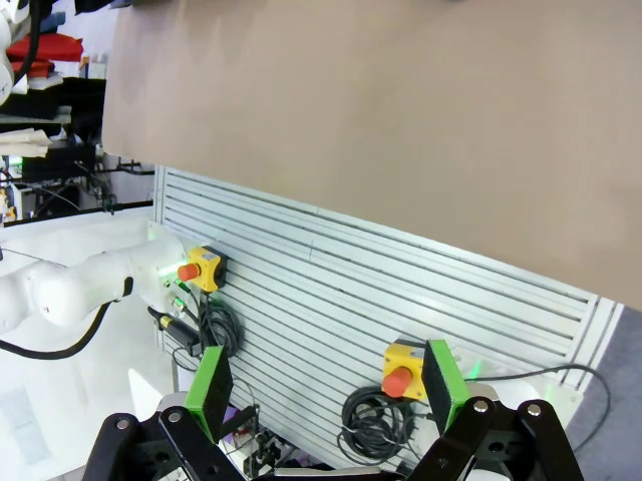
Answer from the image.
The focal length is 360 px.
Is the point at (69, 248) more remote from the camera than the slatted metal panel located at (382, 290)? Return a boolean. true
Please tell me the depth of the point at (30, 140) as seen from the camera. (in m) 1.293
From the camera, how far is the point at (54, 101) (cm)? 132.9
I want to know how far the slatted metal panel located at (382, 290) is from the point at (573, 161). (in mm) 377
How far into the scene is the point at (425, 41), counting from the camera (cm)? 35.7
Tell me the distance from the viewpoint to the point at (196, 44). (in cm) 55.2
